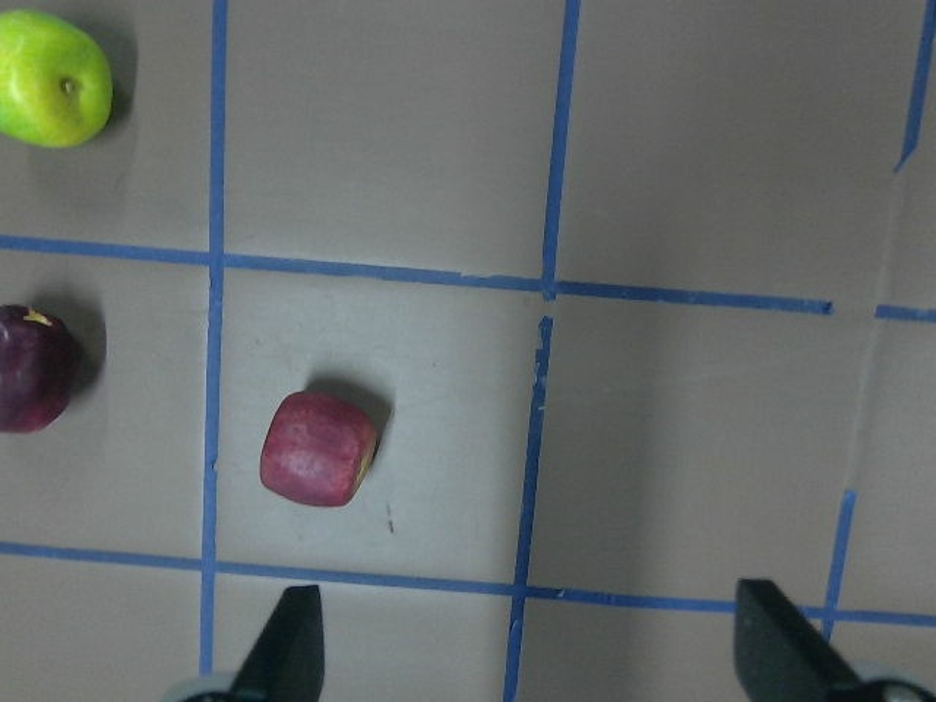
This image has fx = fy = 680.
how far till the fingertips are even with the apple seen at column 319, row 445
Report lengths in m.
0.278
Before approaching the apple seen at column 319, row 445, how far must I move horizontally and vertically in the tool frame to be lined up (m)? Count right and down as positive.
(-0.114, 0.034)
